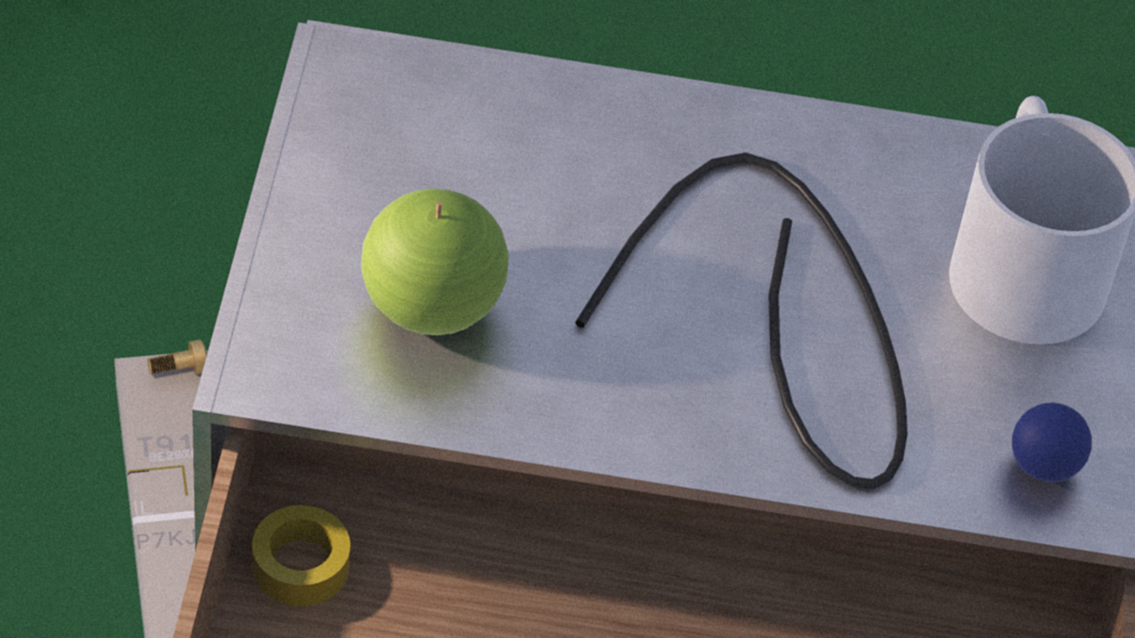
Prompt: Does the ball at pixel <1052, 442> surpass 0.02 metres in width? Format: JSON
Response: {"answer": true}

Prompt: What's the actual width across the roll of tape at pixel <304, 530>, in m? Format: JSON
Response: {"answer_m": 0.05}

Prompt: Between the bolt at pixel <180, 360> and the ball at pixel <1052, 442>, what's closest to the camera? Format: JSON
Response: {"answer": "ball"}

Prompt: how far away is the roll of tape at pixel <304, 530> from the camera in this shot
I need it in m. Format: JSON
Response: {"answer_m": 1.62}

